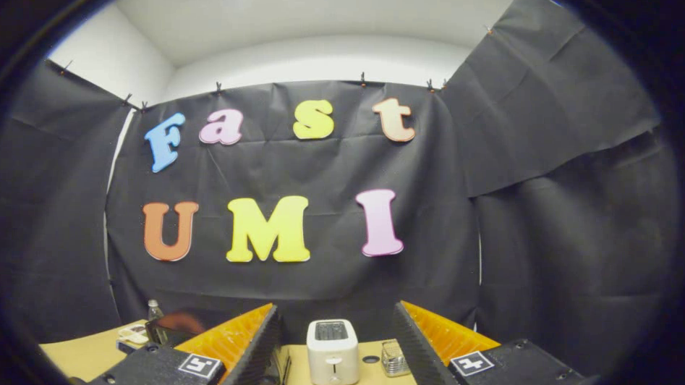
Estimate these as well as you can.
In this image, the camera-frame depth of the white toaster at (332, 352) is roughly 15.8 in.
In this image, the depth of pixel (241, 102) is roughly 44.3 in.
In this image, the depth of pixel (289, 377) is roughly 16.8 in.
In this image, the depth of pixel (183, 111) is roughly 39.8 in.
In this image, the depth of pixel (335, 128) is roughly 44.1 in.
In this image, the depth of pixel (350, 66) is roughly 52.3 in.
